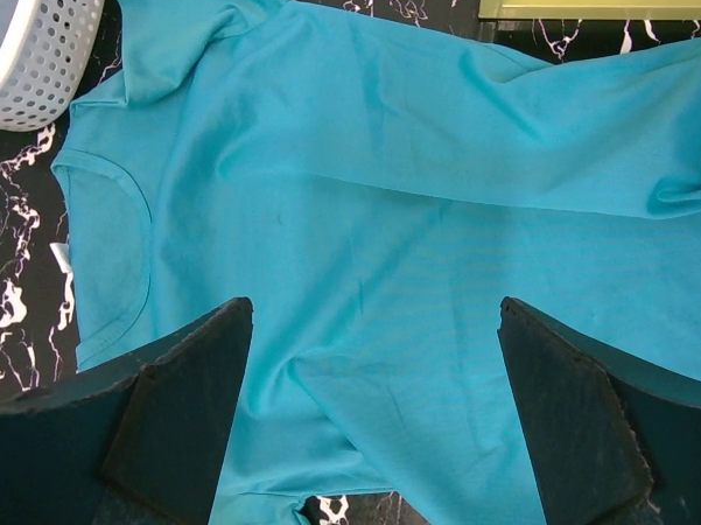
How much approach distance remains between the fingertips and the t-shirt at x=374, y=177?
Something like 0.182 m.

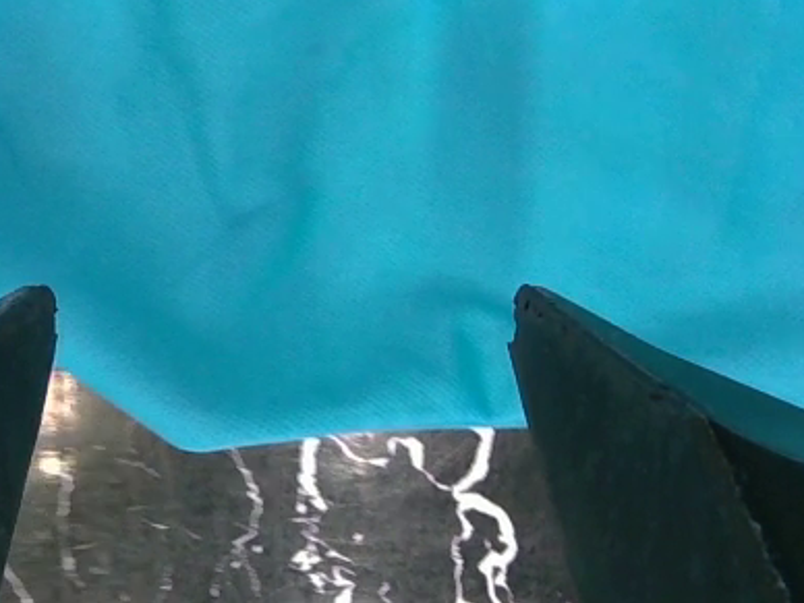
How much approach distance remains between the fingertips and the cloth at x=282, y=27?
Something like 0.094 m.

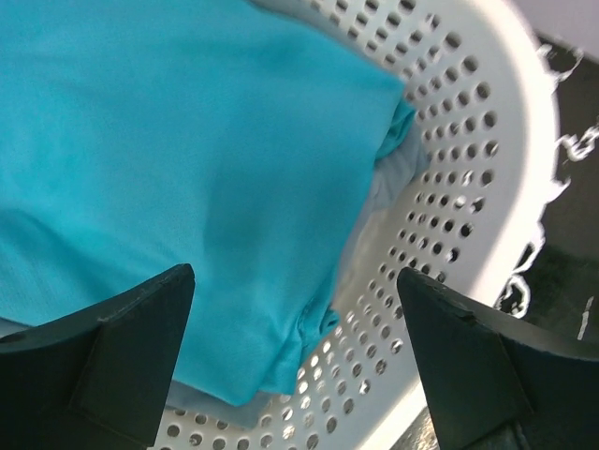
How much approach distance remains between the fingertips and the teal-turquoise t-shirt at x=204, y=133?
Something like 0.058 m.

